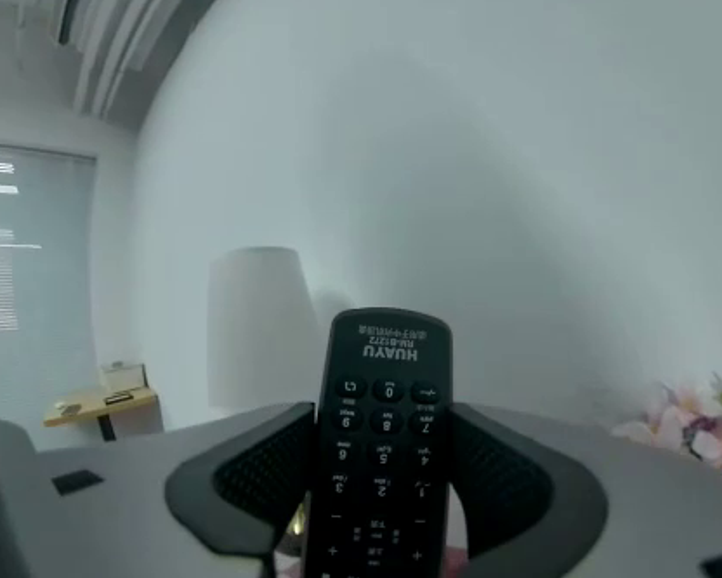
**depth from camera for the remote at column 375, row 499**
8.8 cm

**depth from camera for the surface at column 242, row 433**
7.6 cm

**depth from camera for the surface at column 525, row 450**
6.0 cm

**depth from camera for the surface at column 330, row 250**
38.7 cm

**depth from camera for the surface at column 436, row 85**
27.0 cm

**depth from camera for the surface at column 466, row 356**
27.9 cm

